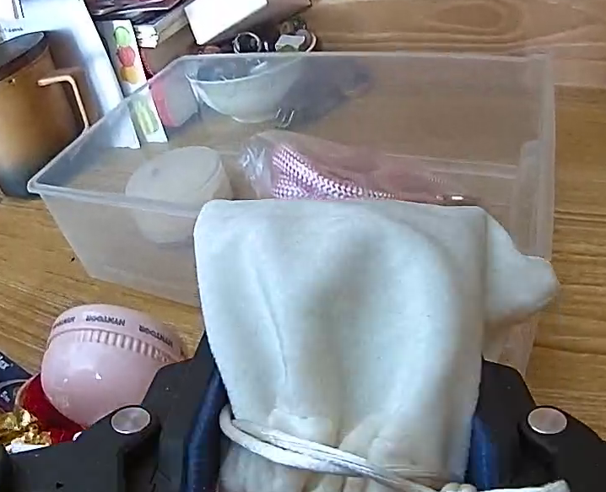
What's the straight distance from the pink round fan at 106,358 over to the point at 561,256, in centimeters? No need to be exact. They're about 22 cm apart.
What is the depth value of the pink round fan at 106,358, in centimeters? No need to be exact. It's about 18 cm away.
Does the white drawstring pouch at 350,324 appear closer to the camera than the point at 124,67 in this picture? yes
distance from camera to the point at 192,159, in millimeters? It's roughly 322 mm from the lens.
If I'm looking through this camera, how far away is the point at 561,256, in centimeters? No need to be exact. The camera is 25 cm from the point at 561,256.
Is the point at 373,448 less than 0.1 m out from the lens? yes
